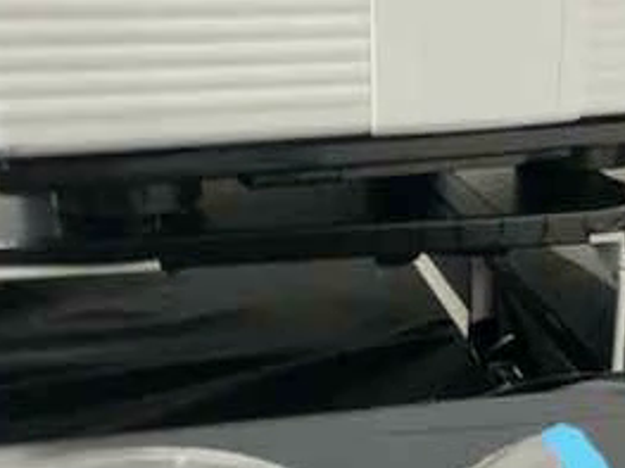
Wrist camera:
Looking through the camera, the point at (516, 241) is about 420 mm away.
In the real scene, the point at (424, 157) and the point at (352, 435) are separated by 187 mm, point to point.
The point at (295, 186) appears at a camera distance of 467 mm.
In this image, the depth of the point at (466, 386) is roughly 686 mm.
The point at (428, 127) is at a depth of 375 mm.
